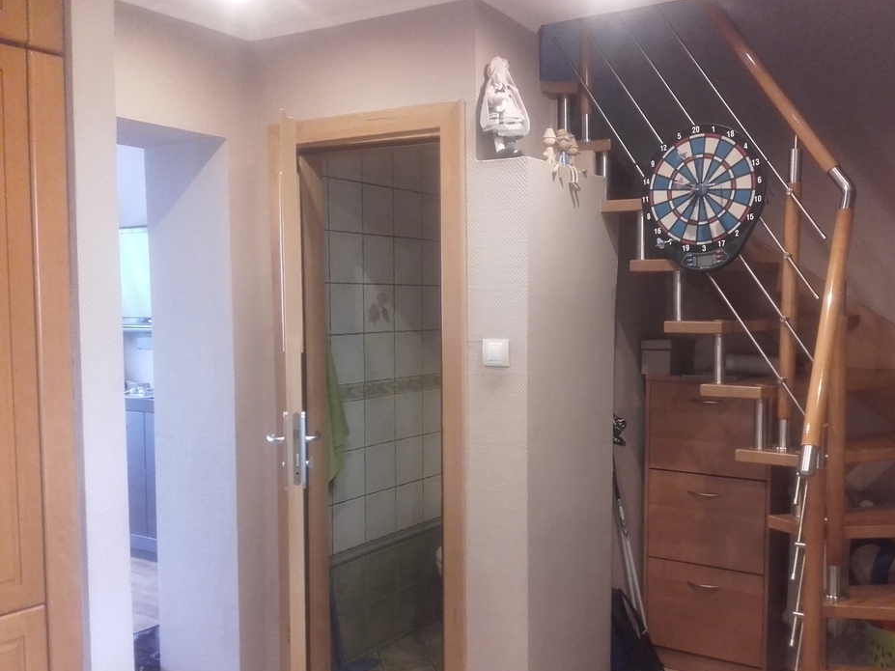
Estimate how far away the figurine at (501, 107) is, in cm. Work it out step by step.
Edges: (484, 68), (518, 155)
Real size ≈ 28.1 cm
Apparent size = √((518 − 484)² + (155 − 68)²) = 93 px
Focal length ≈ 880 px
Depth = focal length × real size ÷ apparent size = 880 × 28.1 ÷ 93 = 265.9 cm
